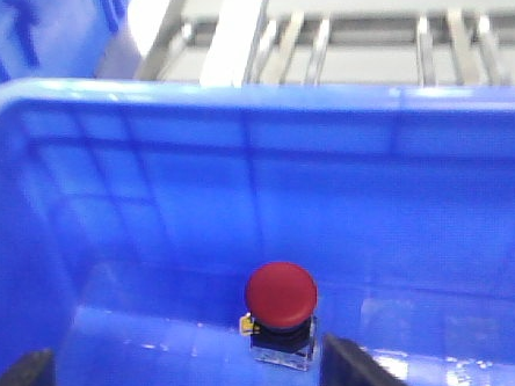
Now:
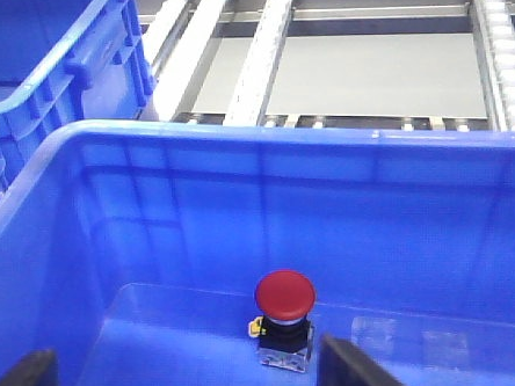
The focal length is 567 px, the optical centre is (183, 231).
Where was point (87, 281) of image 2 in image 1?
[50, 269]
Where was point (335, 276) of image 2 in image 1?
[342, 255]
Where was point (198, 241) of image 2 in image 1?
[178, 219]
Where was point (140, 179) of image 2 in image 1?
[100, 152]
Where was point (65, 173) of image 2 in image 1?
[4, 151]
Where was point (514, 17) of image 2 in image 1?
out of view
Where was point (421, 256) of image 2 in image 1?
[448, 236]
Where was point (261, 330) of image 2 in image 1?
[254, 328]
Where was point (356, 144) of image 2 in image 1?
[371, 110]
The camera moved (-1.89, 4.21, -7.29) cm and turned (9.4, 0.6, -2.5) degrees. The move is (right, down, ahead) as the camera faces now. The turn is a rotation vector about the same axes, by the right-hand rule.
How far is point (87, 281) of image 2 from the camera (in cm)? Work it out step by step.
Same point in image 1: (50, 269)
Lens distortion: small
Without the rotation = (50, 269) rotated by (-9.4, -0.6, 2.5) degrees = (37, 358)
Shift in y = 358 - 281 = 77 px
Pixels from centre = 358 - 231 = 127 px
Depth = (focal length * move down - pixels from centre * move ahead) / shift = (567 * 4.21 - 127 * (-7.29)) / 77 = (2387.07 - (-925.83)) / 77 = 3312.9 / 77 = 43.0 cm
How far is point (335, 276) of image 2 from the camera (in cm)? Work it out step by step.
Same point in image 1: (342, 255)
Lens distortion: small
Without the rotation = (342, 255) rotated by (-9.4, -0.6, 2.5) degrees = (336, 356)
Shift in y = 356 - 276 = 80 px
Pixels from centre = 356 - 231 = 125 px
Depth = (focal length * move down - pixels from centre * move ahead) / shift = (567 * 4.21 - 125 * (-7.29)) / 80 = (2387.07 - (-911.25)) / 80 = 3298.32 / 80 = 41.2 cm
